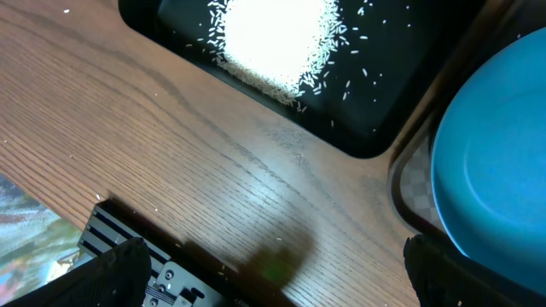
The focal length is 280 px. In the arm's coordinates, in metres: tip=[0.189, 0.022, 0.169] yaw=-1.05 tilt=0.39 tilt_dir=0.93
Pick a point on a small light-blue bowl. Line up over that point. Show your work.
Small light-blue bowl: at (488, 175)
Going straight down, the gripper lands at: (304, 171)
Gap right in the image ≈ 0.161 m
Gap up in the image ≈ 0.003 m
Image right, in the arm's axes = (cos(yaw), sin(yaw)) = (cos(-1.05), sin(-1.05)) = (0.498, -0.867)
Image up, in the arm's axes = (-sin(yaw), cos(yaw)) = (0.867, 0.498)
Move = gap right × image right + gap up × image up = 0.161 × (0.498, -0.867) + 0.003 × (0.867, 0.498) = (0.083, -0.138) m
Target = tip + move = (0.189, 0.022) + (0.083, -0.138) = (0.272, -0.116) m
Length of the move = √(0.083² + (-0.138)²) = 0.161 m
Already lined up (within 0.02 m)? 0.161 ≥ 0.02, so no
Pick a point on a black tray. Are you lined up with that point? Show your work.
Black tray: at (404, 51)
Going straight down, the gripper lands at: (304, 171)
Gap right in the image ≈ 0.086 m
Gap up in the image ≈ 0.110 m
Image right, in the arm's axes = (cos(yaw), sin(yaw)) = (cos(-1.05), sin(-1.05)) = (0.498, -0.867)
Image up, in the arm's axes = (-sin(yaw), cos(yaw)) = (0.867, 0.498)
Move = gap right × image right + gap up × image up = 0.086 × (0.498, -0.867) + 0.110 × (0.867, 0.498) = (0.138, -0.020) m
Target = tip + move = (0.189, 0.022) + (0.138, -0.020) = (0.327, 0.002) m
Length of the move = √(0.138² + (-0.020)²) = 0.139 m
Lined up (within 0.02 m)? 0.139 ≥ 0.02, so no
